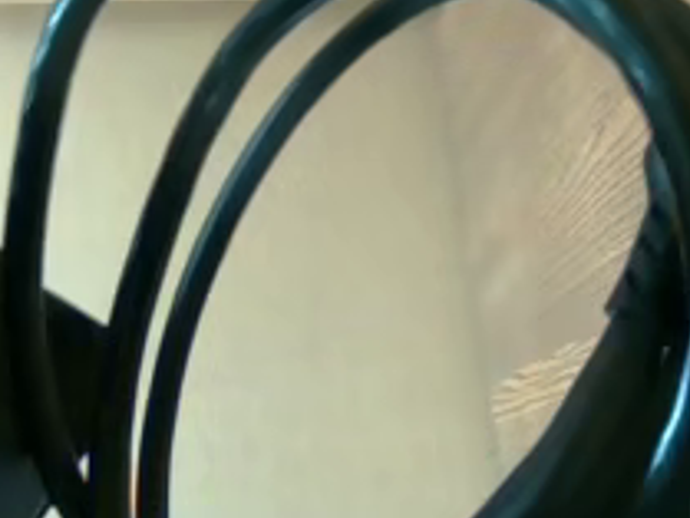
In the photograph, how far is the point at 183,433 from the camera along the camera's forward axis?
3.276ft

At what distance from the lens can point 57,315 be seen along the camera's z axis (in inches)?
6.26

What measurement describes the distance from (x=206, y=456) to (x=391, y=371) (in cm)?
18.8

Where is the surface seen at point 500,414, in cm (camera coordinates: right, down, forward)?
(14.5, 14.4, 99.1)

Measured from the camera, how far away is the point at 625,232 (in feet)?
2.10

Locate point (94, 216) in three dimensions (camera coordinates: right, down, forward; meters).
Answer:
(-0.236, -0.041, 1.038)

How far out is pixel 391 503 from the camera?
1.00m

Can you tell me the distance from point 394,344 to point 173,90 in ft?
1.08

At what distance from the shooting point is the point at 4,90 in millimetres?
1061

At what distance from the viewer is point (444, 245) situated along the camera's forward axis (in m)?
1.05

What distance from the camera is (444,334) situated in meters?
1.04

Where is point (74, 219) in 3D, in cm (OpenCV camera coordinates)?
(-25.4, -3.8, 103.7)

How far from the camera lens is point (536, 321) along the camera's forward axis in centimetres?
84.1

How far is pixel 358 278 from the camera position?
1.04 metres
